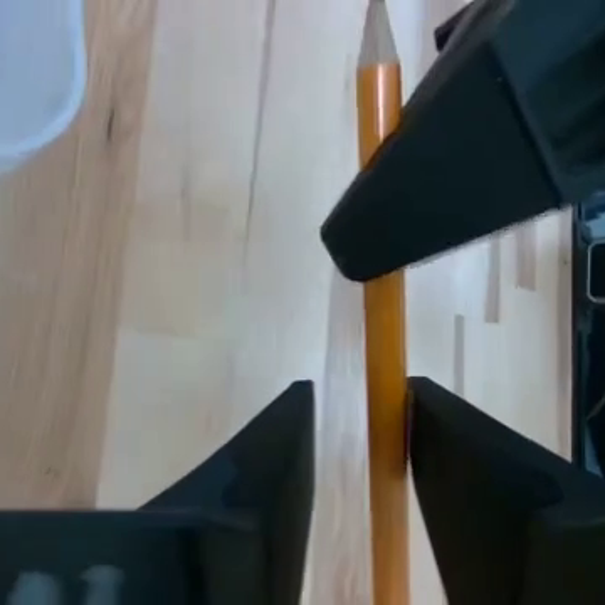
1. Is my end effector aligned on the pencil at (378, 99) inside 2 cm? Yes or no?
No
